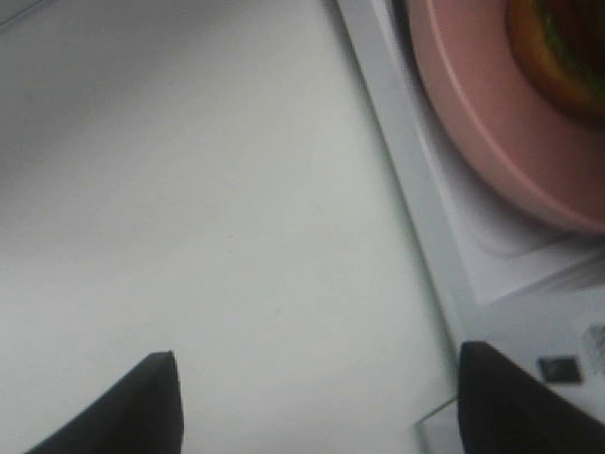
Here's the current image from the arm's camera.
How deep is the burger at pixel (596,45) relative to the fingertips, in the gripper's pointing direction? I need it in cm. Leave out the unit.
19.8
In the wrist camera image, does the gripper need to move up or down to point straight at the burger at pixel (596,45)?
up
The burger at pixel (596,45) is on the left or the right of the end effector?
right
